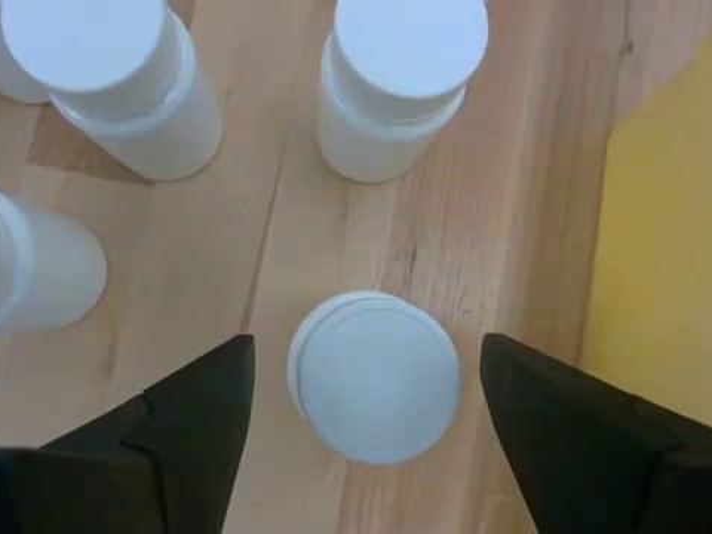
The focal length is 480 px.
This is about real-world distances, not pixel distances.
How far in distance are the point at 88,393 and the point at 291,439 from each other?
7.4 centimetres

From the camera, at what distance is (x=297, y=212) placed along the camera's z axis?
0.576 feet

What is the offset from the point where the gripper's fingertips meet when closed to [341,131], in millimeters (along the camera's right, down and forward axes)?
(-8, -58, 30)

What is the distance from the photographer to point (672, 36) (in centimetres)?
19.8

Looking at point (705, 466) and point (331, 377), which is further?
point (331, 377)

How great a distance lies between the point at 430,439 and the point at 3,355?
5.93 inches

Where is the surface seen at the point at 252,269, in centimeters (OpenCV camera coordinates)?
(-3.8, 0.1, 17.2)

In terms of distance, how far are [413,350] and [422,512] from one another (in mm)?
98

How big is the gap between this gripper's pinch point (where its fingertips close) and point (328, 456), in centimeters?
8.0

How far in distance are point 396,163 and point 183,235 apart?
80 millimetres

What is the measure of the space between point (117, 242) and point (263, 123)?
0.068 m

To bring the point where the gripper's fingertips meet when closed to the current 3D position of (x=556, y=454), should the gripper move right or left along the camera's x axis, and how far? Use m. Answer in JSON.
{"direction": "right", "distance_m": 0.029}

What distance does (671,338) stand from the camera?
0.463 feet

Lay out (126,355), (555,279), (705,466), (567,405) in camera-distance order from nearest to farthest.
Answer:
(705,466)
(567,405)
(126,355)
(555,279)

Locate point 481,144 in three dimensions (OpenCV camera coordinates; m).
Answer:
(0.047, -0.046, 0.186)

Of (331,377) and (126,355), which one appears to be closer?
(331,377)

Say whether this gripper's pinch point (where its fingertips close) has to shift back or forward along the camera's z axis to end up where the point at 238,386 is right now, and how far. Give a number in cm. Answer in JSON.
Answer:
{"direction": "back", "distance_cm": 2.0}

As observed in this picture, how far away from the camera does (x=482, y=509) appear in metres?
0.177

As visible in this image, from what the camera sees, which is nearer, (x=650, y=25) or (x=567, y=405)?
(x=567, y=405)

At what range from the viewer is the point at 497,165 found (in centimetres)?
18.6

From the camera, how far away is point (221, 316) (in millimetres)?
170

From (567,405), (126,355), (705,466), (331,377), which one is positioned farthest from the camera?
(126,355)

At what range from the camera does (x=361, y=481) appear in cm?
17.2

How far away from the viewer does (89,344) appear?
164mm

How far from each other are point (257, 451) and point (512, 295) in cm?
10.9

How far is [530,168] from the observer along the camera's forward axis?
188mm

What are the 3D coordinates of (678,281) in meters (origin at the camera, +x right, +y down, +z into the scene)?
(0.091, 0.004, 0.141)
